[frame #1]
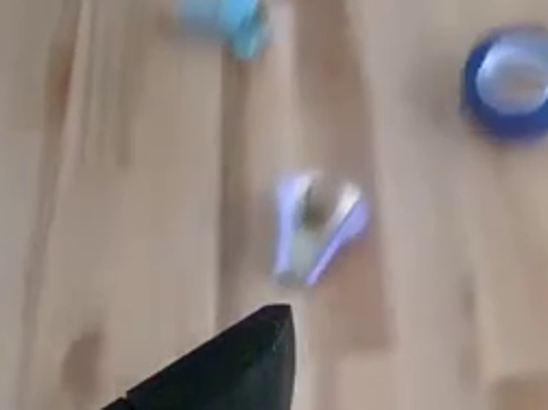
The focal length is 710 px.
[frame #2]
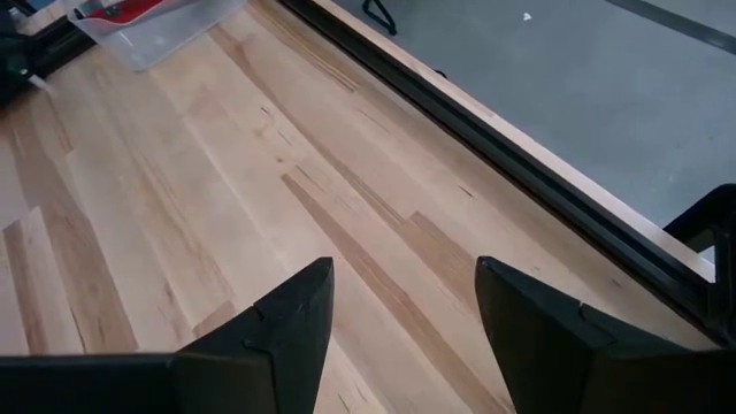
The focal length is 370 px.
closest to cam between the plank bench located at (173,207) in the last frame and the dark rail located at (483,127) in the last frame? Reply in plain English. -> Checking the plank bench located at (173,207) in the last frame against the dark rail located at (483,127) in the last frame, the one with less depth is the dark rail.
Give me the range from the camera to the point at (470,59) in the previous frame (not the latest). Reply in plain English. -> From the lens, the point at (470,59) in the previous frame (not the latest) is about 15.3 inches away.
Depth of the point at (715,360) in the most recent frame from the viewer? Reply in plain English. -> The distance between the lens and the point at (715,360) in the most recent frame is 1.6 inches.
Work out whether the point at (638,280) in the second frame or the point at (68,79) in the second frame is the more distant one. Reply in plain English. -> Of the point at (638,280) in the second frame and the point at (68,79) in the second frame, the one farther from the camera is the point at (68,79) in the second frame.
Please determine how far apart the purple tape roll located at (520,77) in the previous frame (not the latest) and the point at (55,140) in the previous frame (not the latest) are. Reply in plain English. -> From the purple tape roll located at (520,77) in the previous frame (not the latest) to the point at (55,140) in the previous frame (not the latest) it is 10.6 inches.
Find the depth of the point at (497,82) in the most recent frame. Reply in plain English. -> Relative to the camera, the point at (497,82) in the most recent frame sits at a depth of 56.4 inches.
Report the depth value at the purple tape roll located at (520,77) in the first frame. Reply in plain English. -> The distance between the lens and the purple tape roll located at (520,77) in the first frame is 15.3 inches.
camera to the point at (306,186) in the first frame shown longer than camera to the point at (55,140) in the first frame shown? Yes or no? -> no
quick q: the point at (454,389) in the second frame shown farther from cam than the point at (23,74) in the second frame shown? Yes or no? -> no
